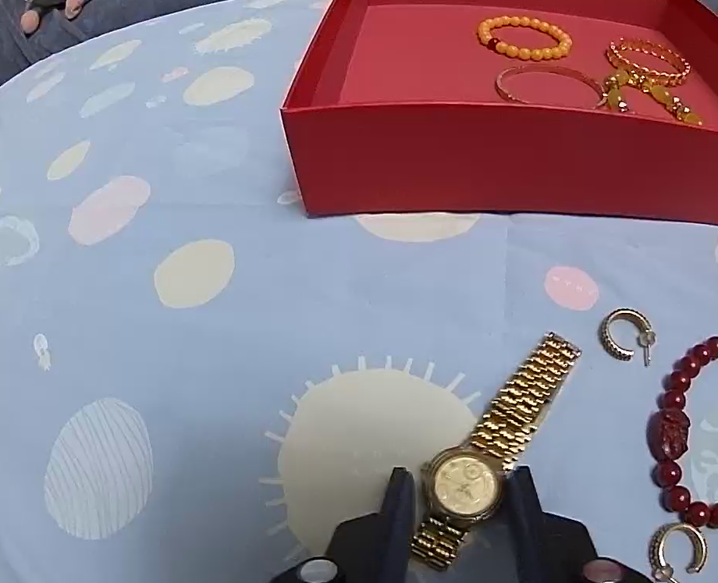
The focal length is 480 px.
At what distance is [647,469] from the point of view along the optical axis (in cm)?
11.2

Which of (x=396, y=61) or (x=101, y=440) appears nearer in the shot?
(x=101, y=440)

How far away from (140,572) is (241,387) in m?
0.066

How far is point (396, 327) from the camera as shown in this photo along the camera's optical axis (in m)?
0.152

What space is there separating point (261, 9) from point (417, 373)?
36.4 centimetres

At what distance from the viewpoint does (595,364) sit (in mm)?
134

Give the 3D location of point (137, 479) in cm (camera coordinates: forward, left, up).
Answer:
(13.2, 7.2, -5.5)

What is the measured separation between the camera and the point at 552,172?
6.20 inches

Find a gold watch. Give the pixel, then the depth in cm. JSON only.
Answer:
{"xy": [494, 450], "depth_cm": 12.1}

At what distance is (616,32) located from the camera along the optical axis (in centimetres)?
28.6

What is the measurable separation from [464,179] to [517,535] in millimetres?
120

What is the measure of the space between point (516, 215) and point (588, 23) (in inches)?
9.40

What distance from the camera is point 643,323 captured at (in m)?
0.138

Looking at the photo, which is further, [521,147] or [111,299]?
[111,299]

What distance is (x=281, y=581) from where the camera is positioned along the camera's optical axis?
0.073m

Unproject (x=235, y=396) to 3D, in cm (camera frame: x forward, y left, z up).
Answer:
(14.4, 3.9, -3.1)

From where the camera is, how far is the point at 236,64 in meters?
0.290

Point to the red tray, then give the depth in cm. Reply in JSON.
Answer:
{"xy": [560, 158], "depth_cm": 15.2}

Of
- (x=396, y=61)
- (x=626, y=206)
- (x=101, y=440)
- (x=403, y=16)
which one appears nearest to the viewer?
(x=101, y=440)
